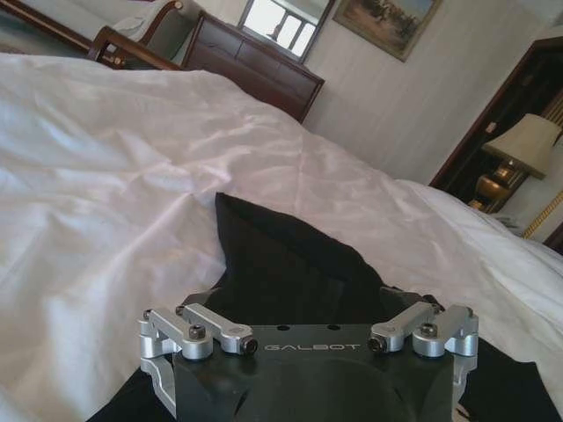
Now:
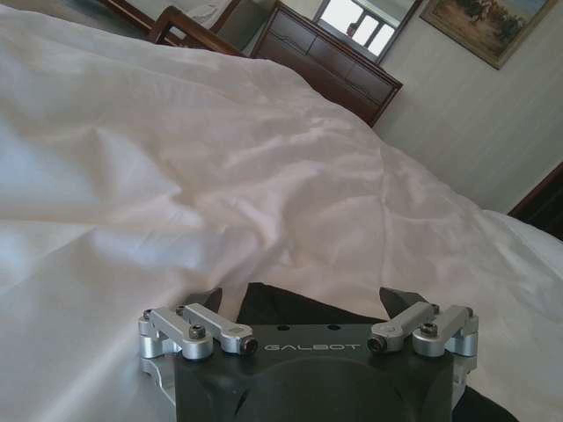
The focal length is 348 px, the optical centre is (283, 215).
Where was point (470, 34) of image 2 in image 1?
[377, 33]
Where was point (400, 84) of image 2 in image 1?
[323, 80]
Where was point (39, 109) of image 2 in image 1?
[88, 121]
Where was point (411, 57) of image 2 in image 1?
[330, 55]
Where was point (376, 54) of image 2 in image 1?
[299, 54]
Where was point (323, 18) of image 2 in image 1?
[246, 24]
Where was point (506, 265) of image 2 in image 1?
[397, 209]
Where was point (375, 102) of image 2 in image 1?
[302, 98]
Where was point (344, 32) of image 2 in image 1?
[268, 35]
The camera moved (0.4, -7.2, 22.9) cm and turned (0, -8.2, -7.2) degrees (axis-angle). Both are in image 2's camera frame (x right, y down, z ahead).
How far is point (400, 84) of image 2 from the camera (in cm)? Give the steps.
In image 1: (323, 80)
Lens distortion: small
Corrected for the turn = (323, 80) rotated by (0, 8.2, 7.2) degrees = (392, 85)
Parallax in x = 392 − 400 = -8 px, too small to triangulate
Depth by eye ≈ 261.2 cm
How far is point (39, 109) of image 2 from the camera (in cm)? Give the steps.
In image 1: (88, 121)
Lens distortion: small
Corrected for the turn = (88, 121) rotated by (0, 8.2, 7.2) degrees = (161, 108)
Parallax in x = 161 − 39 = 122 px
Pixels from centre = 161 − 283 = -122 px
Depth = (focal length × move right − pixels from centre × move ahead) / parallax = (348 × 0.4 − (-122) × 22.9) / 122 = (139.2 − (-2793.8)) / 122 = 2933 / 122 = 24.0 cm
